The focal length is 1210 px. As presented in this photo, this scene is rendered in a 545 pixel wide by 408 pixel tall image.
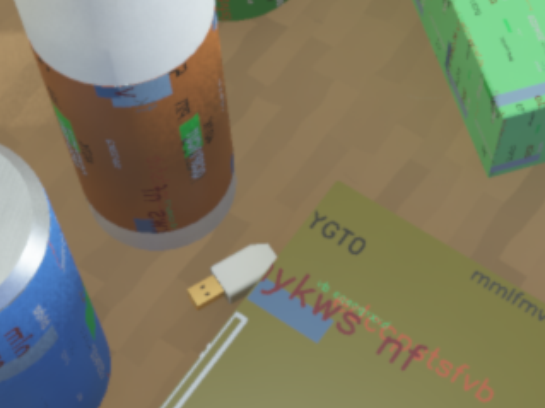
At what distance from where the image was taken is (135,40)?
0.362 m

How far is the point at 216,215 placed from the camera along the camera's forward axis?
47.7 cm

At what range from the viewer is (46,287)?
0.357 m

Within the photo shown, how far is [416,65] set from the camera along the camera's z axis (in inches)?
20.37

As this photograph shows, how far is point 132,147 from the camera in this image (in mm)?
411

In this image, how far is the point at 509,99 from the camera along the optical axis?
1.486ft
